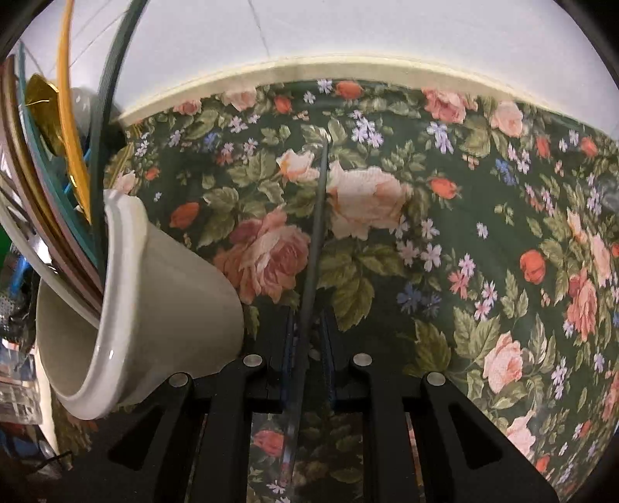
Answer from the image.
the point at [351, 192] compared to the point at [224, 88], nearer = the point at [351, 192]
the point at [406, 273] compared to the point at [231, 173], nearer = the point at [406, 273]
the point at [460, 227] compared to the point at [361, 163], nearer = the point at [460, 227]
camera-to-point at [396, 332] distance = 4.6 in
